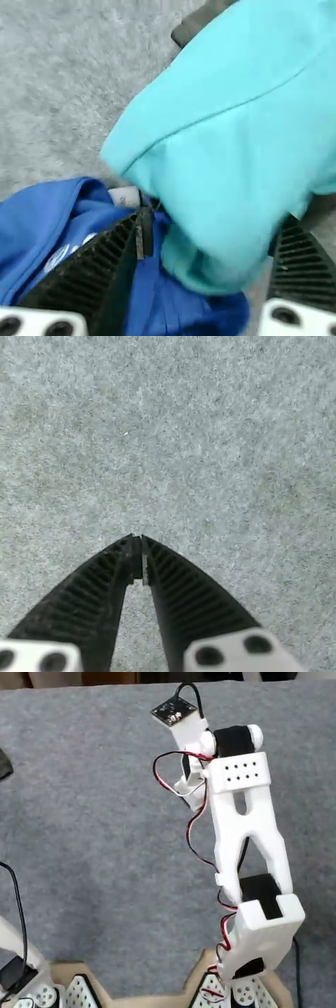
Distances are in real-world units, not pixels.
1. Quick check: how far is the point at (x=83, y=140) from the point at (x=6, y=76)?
0.052 m.
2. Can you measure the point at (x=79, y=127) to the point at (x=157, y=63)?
0.052 m.
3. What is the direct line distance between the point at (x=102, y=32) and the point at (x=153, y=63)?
0.031 m.
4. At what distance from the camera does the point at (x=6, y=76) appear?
0.165 m.
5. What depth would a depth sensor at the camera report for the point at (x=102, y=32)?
0.162 m.
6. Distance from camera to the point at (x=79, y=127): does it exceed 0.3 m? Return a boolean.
False
